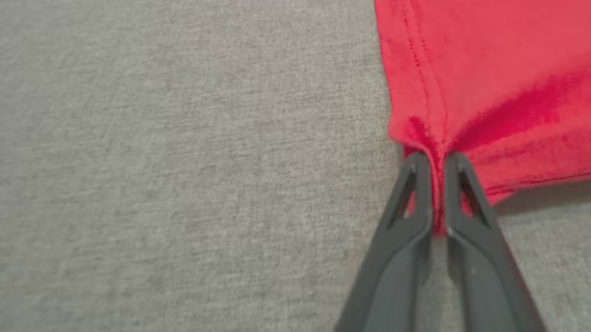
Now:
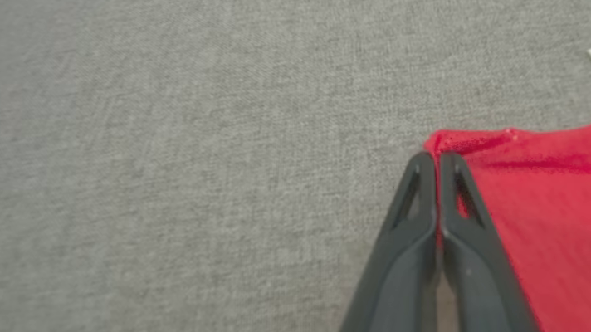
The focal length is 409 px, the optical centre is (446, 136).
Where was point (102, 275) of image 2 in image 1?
[108, 26]
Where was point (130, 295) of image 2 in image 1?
[123, 31]
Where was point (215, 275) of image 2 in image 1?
[171, 22]
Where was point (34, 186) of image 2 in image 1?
[70, 1]
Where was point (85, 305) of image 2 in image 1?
[97, 36]
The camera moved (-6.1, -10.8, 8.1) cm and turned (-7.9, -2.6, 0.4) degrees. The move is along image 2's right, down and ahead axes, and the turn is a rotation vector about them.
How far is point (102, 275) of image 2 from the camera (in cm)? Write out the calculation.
Match in image 1: (108, 26)
Lens distortion: too large to triangulate
Estimated depth ~ 9.8 cm
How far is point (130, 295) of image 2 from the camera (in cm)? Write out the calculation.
Match in image 1: (123, 31)
Lens distortion: too large to triangulate
Estimated depth ~ 9.4 cm
